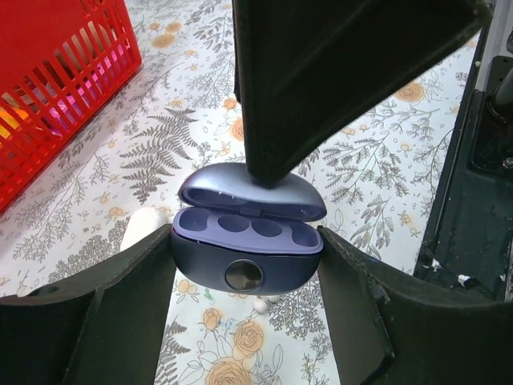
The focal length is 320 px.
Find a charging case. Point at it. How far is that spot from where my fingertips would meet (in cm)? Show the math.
Where the fingertips would meet: pixel (247, 233), depth ≈ 14.9 cm
Charging case: pixel (244, 268), depth ≈ 12.1 cm
Forward = object depth - fingertip depth = 12.1 - 14.9 = -2.8 cm
Right of the fingertips ≈ -0.1 cm
Down from the fingertips ≈ 1.0 cm
Straight-line distance = √(forward² + right² + down²) = √((-2.8)² + (-0.1)² + 1.0²) = 3.0 cm
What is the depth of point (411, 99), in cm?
40.8
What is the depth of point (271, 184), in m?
0.119
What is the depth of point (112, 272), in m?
0.089
